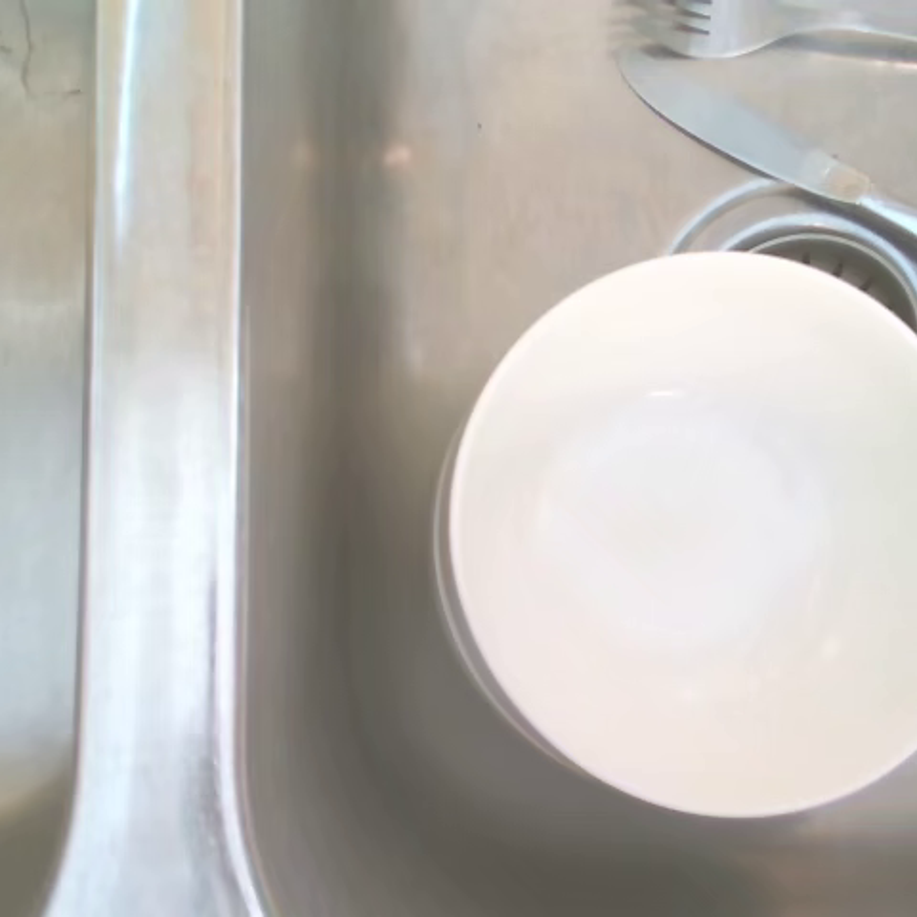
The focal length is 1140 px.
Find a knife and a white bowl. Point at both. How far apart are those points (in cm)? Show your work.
Knife: pixel (726, 125), depth ≈ 43.2 cm
White bowl: pixel (723, 564), depth ≈ 32.8 cm
Offset across the image ≈ 15.8 cm
Depth offset = 43.2 - 32.8 = 10.4 cm
Total distance = √(offset across the image² + depth offset²) = √(15.8² + 10.4²) = 18.9 cm
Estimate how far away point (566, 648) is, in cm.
31.5
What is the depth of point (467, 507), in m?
0.31
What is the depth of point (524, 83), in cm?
42.9
